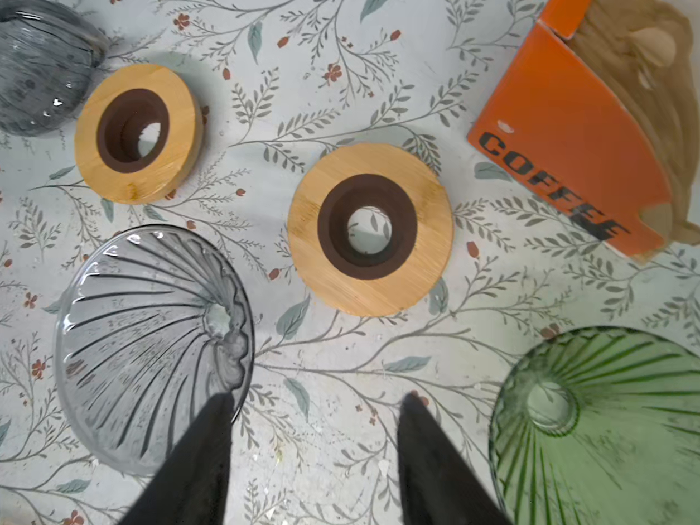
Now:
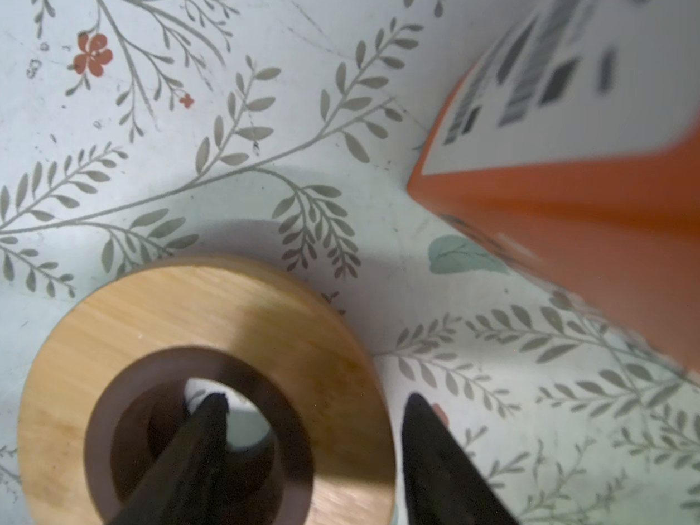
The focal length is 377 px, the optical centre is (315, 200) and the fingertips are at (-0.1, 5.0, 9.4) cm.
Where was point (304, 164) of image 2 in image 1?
[420, 125]
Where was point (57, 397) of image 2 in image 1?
[310, 190]
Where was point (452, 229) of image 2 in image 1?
[486, 158]
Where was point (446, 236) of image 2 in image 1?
[483, 162]
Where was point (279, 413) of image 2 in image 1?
[405, 204]
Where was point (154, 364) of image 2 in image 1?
[354, 180]
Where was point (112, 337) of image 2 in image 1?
[340, 167]
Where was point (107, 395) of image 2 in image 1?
[332, 192]
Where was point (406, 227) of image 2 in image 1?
[464, 156]
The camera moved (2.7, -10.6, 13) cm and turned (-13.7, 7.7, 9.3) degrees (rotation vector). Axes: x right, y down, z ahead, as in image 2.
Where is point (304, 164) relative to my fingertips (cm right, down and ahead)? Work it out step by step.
Match in image 1: (420, 125)
Lens distortion: small
With the camera's turn undone = (420, 125) rotated by (13.7, -7.7, -9.3) degrees = (352, 15)
Shift in y = 15 - 164 = -149 px
Pixels from centre = 15 - 200 = -185 px
Depth = (focal length × move down - pixels from centre × move ahead) / shift = (377 × (-10.6) - (-185) × 13) / (-149) = (-3996.2 - (-2405)) / (-149) = -1591.2 / (-149) = 10.7 cm
Right of the camera = (x - centre x) × depth / focal length = (304 - 315) × 10.7 / 377 = -0.3 cm
Down from the camera = (y - centre y) × depth / focal length = (164 - 200) × 10.7 / 377 = -1.0 cm
Offset = (right, down, depth) - fingertips = (-0.3, -1.0, 10.7) - (-0.1, 5.0, 9.4) = (-0.2, -6.0, 1.3) cm
Is that point where the fingertips would close? no
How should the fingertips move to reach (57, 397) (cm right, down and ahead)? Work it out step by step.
Match in image 1: (310, 190)
Lens distortion: small
With the camera's turn undone = (310, 190) rotated by (13.7, -7.7, -9.3) degrees = (249, 102)
Shift in y = 102 - 397 = -295 px
Pixels from centre = 102 - 200 = -98 px
Depth = (focal length × move down - pixels from centre × move ahead) / shift = (377 × (-10.6) - (-98) × 13) / (-295) = (-3996.2 - (-1274)) / (-295) = -2722.2 / (-295) = 9.2 cm
Right of the camera ≈ -6.3 cm
Down from the camera ≈ 4.6 cm
Offset = (right, down, depth) - fingertips = (-6.3, 4.6, 9.2) - (-0.1, 5.0, 9.4) = (-6.2, -0.4, -0.2) cm
Is that point where the fingertips would close? no
